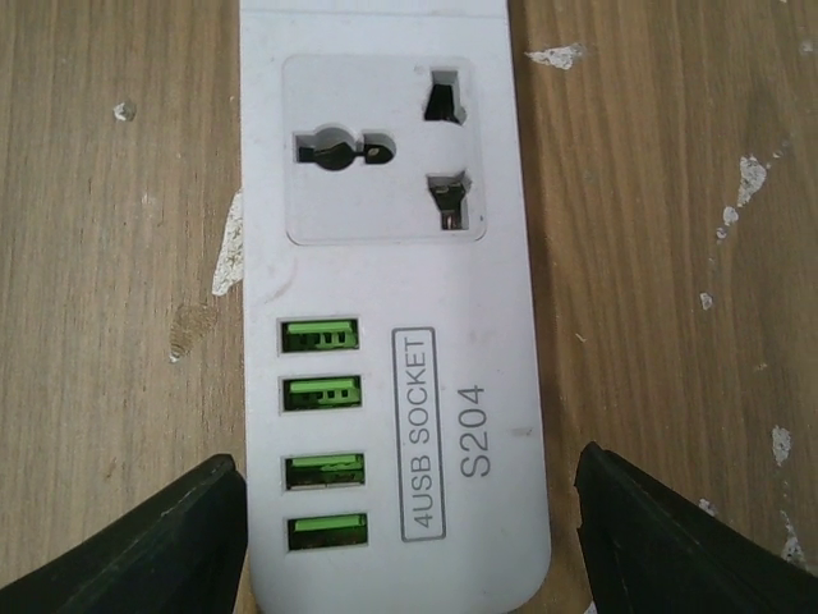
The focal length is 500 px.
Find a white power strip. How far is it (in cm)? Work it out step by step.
Pixel: (396, 466)
Opposite edges: (244, 309), (531, 303)
Apparent size = √((531 - 244)² + (309 - 303)²) = 287 px
True size ≈ 4.9 cm
Distance from the camera = focal length · true size / apparent size = 500 · 4.9 / 287 = 8.5 cm
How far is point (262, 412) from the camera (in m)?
0.079
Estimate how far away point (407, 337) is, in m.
0.084
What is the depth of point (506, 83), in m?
0.093
